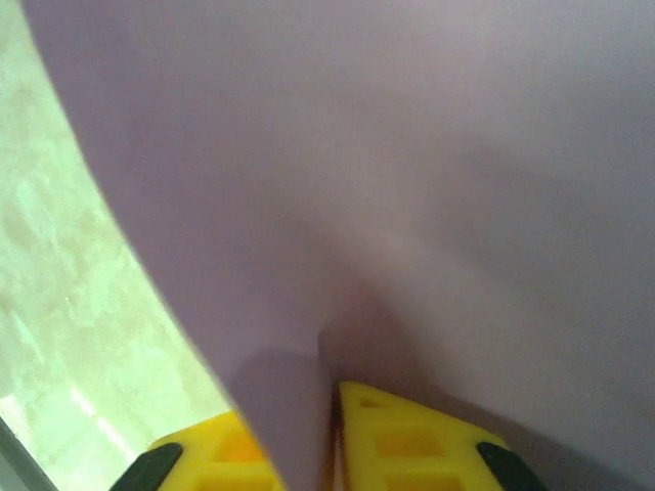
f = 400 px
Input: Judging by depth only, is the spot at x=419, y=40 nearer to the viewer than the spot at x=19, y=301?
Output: Yes.
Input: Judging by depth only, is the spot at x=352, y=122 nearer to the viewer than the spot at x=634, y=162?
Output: No.
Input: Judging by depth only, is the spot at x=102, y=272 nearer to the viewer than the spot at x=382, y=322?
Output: No.
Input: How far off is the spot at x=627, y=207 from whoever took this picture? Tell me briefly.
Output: It's 7.3 cm away.
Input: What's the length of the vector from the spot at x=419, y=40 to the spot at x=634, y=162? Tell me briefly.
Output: Approximately 4.8 cm.
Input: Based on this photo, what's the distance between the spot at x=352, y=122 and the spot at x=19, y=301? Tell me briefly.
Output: The distance is about 17.1 cm.
